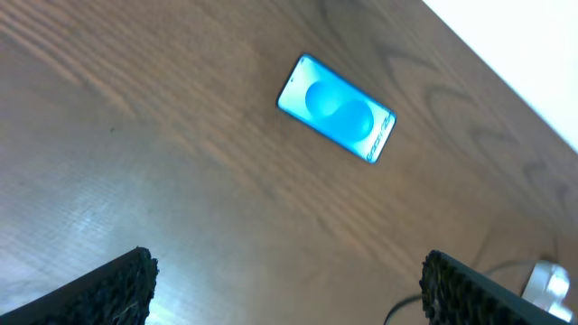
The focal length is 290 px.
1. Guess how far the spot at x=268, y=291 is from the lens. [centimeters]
It's roughly 36.2 centimeters from the lens.
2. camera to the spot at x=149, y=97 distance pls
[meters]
Maybe 0.312 meters.
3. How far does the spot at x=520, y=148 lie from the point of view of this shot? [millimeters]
Close to 478 millimeters.
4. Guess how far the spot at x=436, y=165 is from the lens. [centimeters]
42.8 centimeters.
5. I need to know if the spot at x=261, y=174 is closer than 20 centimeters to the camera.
no
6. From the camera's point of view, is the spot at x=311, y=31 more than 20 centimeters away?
yes
